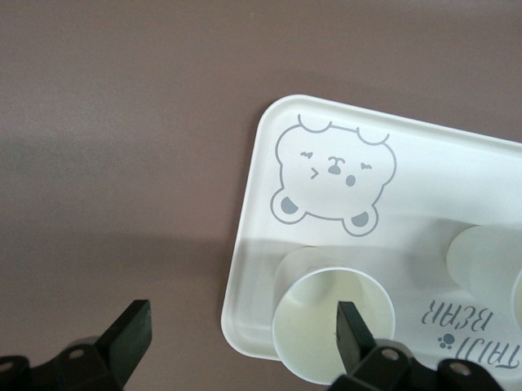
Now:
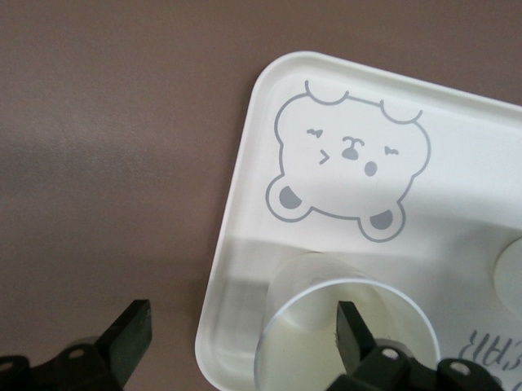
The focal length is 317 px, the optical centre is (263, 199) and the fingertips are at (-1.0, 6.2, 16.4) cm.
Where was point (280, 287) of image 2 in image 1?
[285, 275]
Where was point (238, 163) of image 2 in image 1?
[249, 181]
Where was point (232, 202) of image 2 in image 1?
[246, 211]
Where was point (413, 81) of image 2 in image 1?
[381, 114]
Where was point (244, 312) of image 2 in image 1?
[257, 294]
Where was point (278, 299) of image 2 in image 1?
[283, 285]
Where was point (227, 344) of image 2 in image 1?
[245, 319]
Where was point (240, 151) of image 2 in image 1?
[250, 173]
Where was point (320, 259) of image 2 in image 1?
[313, 252]
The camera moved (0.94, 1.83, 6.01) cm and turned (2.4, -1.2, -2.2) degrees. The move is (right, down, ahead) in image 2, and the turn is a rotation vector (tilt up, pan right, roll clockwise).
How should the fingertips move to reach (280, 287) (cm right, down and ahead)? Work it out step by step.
In image 1: (285, 275)
Lens distortion: small
With the camera's turn undone = (285, 275) rotated by (-2.4, 1.2, 2.2) degrees = (289, 290)
Disparity in x = 289 - 280 = 9 px, too small to triangulate
Depth by eye: about 16.8 cm
Right of the camera = (x - centre x) * depth / focal length = (280 - 263) * 16.8 / 317 = 0.9 cm
Down from the camera = (y - centre y) * depth / focal length = (287 - 199) * 16.8 / 317 = 4.7 cm
From the fingertips = (right, down, depth) - fingertips = (0.9, 4.7, 16.8) - (-1.0, 6.2, 16.4) = (1.9, -1.5, 0.4) cm
Between the fingers? maybe
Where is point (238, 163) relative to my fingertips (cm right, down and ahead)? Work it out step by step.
In image 1: (249, 181)
Lens distortion: small
With the camera's turn undone = (249, 181) rotated by (-2.4, 1.2, 2.2) degrees = (256, 194)
Disparity in y = 194 - 163 = 31 px
Pixels from centre = 194 - 199 = -5 px
Depth = (focal length * move down - pixels from centre * move ahead) / disparity = (317 * 1.83 - (-5) * 6.01) / 31 = (580.11 - (-30.05)) / 31 = 610.16 / 31 = 19.7 cm
Right of the camera = (x - centre x) * depth / focal length = (238 - 263) * 19.7 / 317 = -1.6 cm
Down from the camera = (y - centre y) * depth / focal length = (163 - 199) * 19.7 / 317 = -2.2 cm
From the fingertips = (right, down, depth) - fingertips = (-1.6, -2.2, 19.7) - (-1.0, 6.2, 16.4) = (-0.6, -8.4, 3.3) cm
Between the fingers? no
